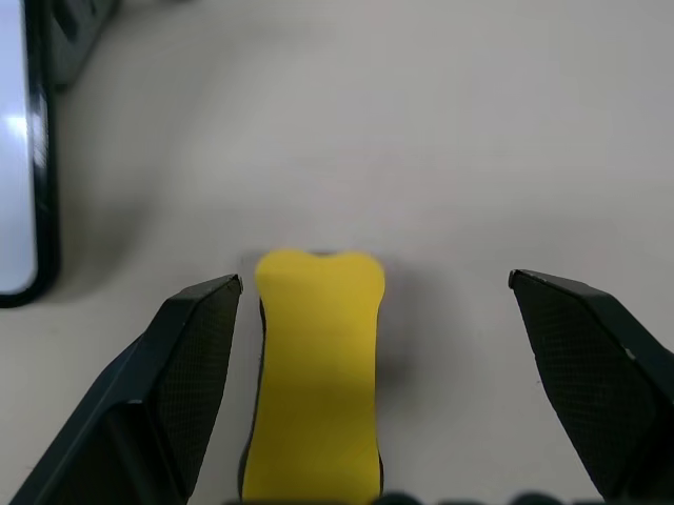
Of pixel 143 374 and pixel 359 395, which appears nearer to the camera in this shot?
pixel 143 374

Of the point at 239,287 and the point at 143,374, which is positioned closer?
the point at 143,374

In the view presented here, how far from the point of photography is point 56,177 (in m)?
0.116

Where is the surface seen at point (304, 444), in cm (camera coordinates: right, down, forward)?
(-0.6, 4.6, 9.8)

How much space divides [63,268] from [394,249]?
0.105 metres

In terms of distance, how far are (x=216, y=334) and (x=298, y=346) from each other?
0.032 metres

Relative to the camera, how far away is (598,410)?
70mm

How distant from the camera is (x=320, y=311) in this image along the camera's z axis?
116mm

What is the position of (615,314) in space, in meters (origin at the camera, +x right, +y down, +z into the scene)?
(0.049, 0.011, 0.072)

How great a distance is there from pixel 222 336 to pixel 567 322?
0.069 m

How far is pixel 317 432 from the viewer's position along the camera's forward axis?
0.099 m

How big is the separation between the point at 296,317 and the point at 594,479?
7.4cm

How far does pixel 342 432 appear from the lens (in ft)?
0.327

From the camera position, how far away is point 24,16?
0.113 meters

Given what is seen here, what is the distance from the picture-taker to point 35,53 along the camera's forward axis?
0.114 meters

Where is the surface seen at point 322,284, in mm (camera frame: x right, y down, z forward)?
(-3, 9, 120)

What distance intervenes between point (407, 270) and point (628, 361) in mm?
77

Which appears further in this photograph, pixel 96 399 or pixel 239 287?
pixel 239 287

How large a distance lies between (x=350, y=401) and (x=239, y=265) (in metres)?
0.056

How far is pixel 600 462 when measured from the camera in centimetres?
6.9

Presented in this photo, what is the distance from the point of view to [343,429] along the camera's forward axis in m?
0.100
